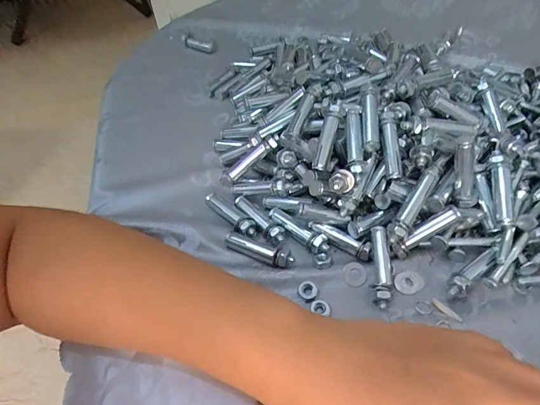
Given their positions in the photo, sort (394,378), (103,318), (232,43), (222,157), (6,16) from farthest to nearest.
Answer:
(6,16) → (232,43) → (222,157) → (103,318) → (394,378)

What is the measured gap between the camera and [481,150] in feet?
0.945

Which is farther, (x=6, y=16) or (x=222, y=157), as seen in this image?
(x=6, y=16)

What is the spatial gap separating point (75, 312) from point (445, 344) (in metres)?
0.198

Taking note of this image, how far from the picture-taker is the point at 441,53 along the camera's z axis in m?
0.438

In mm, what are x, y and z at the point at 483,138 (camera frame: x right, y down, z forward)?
(161, -48, 288)

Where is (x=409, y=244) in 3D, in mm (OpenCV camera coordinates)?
(98, 30, 266)

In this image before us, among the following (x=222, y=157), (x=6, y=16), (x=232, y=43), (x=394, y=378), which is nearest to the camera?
(x=394, y=378)

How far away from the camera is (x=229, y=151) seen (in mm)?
351

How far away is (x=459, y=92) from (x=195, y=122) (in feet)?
0.826

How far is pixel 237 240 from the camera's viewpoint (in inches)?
11.24

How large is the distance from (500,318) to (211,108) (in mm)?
324

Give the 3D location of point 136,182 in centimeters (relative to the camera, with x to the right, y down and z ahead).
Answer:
(-11.9, -1.8, 33.7)

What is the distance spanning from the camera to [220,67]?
458mm

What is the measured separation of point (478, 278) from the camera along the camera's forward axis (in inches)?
10.13

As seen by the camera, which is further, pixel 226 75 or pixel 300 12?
pixel 300 12

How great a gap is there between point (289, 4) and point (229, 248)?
0.438 meters

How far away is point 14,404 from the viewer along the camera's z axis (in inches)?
37.30

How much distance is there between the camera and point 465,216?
27.1 centimetres

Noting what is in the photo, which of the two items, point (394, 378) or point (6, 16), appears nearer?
point (394, 378)

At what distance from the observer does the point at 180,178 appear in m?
0.335

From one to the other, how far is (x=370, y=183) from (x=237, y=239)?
10.8 cm

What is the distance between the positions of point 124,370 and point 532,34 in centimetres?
56.2
